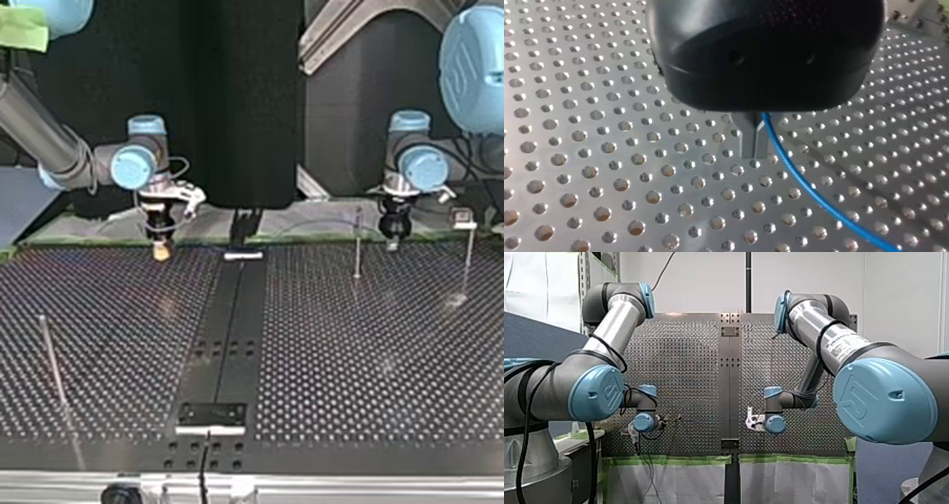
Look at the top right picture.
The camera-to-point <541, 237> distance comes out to 16.1cm.
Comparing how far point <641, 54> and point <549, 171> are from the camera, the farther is point <641, 54>.
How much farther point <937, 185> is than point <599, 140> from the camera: 3.8cm.
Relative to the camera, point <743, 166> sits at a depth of 21.4cm.
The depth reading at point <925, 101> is 30.5cm.
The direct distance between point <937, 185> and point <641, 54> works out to 25.2cm.
